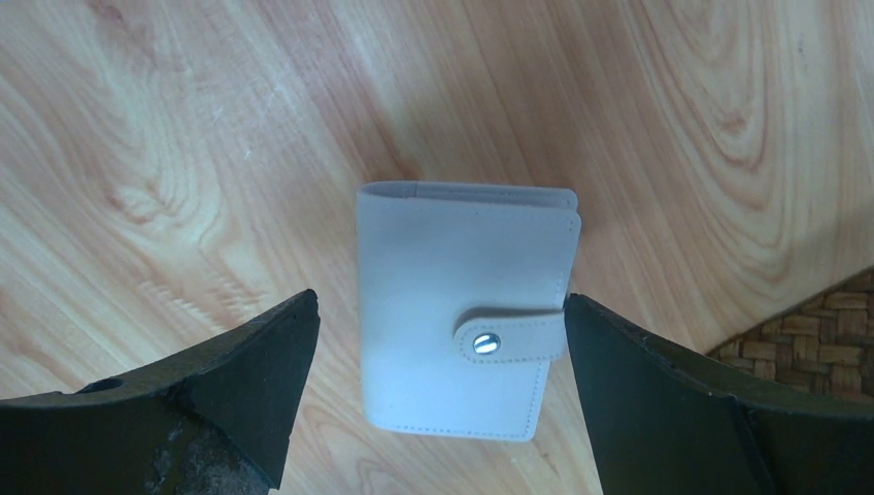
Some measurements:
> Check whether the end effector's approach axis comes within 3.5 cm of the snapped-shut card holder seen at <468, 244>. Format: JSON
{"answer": true}
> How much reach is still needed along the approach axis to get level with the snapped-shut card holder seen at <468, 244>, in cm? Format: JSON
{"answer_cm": 1.6}
